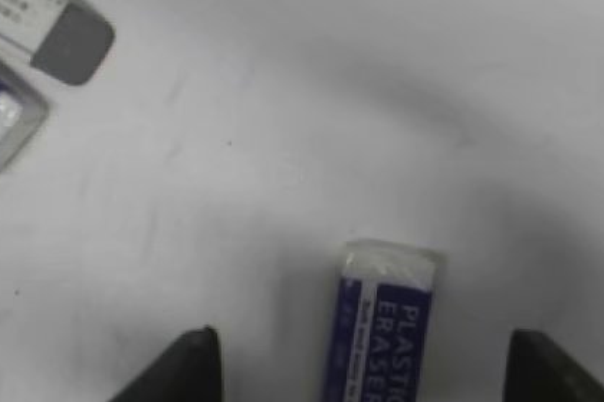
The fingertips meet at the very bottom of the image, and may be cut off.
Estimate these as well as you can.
Input: The gripper needs to line up with the blue eraser at (376, 366); what side-to-side move does that take? Tell me briefly.
Output: Best guess: 0.3 cm right.
Input: In the approach direction, what's the distance between the fingertips and the blue eraser at (376, 366)? Tell me briefly.
Output: 2.1 cm ahead.
